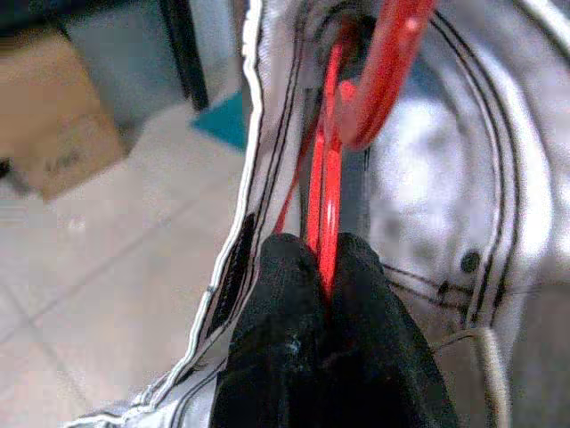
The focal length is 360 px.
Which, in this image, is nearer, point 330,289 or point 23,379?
point 330,289

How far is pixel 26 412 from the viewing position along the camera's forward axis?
81.1cm

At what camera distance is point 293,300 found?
0.066 metres

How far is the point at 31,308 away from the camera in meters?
0.920

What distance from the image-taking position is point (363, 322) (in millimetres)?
64

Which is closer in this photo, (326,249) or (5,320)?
(326,249)

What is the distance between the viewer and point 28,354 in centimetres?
87.0

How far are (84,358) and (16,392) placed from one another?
6.05 inches

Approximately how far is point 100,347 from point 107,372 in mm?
63

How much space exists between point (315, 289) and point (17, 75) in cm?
111.3

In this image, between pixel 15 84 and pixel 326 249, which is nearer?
pixel 326 249

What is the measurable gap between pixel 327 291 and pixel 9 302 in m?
1.141

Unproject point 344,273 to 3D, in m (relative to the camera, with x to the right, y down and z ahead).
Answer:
(0.012, 0.013, 0.075)

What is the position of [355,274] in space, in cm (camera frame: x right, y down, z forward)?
(1.4, 1.3, 7.3)

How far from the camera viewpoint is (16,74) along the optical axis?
0.890 metres

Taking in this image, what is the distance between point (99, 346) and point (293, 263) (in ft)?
3.196

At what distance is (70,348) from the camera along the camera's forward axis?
2.873 feet

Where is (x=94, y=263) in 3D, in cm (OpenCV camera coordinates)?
(-51.3, 14.6, 96.9)

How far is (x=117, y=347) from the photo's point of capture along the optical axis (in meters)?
0.872

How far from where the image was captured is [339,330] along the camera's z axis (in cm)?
6.5
